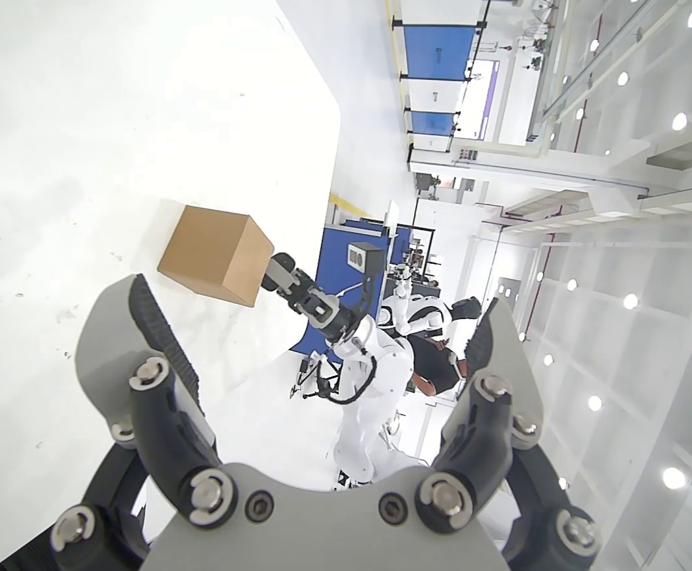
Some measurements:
From the lens, the spot at <56, 352> is about 0.23 m away.
Of the spot at <505, 244> and the spot at <73, 368>, nearest the camera position is the spot at <73, 368>.
The distance separating the spot at <578, 161> and the spot at <56, 352> is roughly 7.31 m.
The z-distance from the camera to the spot at <321, 297> is 0.43 m.
The spot at <551, 113> lies at roughly 5.96 m from the camera.
From where the picture was taken, the spot at <649, 140> is about 4.85 m away.
The estimated depth of the spot at <578, 161> from the camera is 5.66 m.
